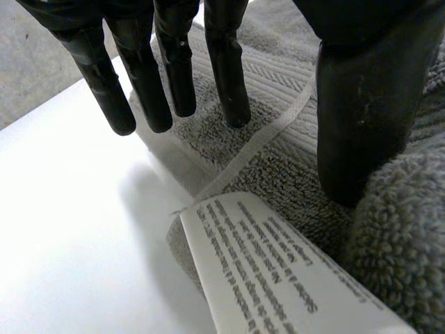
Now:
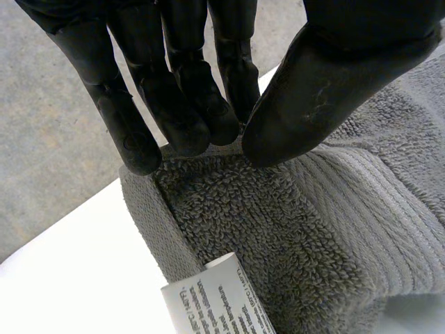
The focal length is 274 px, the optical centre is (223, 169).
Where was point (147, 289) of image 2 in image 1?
[76, 219]
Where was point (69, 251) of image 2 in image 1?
out of view
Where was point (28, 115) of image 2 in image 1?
out of view
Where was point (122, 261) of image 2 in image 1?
[46, 191]
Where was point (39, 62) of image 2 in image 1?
out of view
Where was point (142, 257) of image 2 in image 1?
[72, 184]
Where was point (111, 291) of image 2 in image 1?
[29, 224]
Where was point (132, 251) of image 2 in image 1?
[60, 179]
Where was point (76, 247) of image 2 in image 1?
out of view
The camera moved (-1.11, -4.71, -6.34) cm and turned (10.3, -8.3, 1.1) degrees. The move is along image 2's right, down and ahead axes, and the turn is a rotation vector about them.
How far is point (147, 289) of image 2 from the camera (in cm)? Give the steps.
In image 1: (76, 219)
Lens distortion: small
With the camera's turn undone = (76, 219) rotated by (-10.3, 8.3, -1.1) degrees = (119, 270)
Parallax in x = 119 - 147 = -28 px
Pixels from centre = 119 - 223 = -104 px
Depth = (focal length * move right - pixels from centre * move ahead) / parallax = (274 * (-1.11) - (-104) * (-6.34)) / (-28) = (-304.14 - 659.36) / (-28) = -963.5 / (-28) = 34.4 cm
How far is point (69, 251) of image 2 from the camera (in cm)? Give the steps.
In image 1: out of view, so can't triangulate
Depth: about 46.8 cm
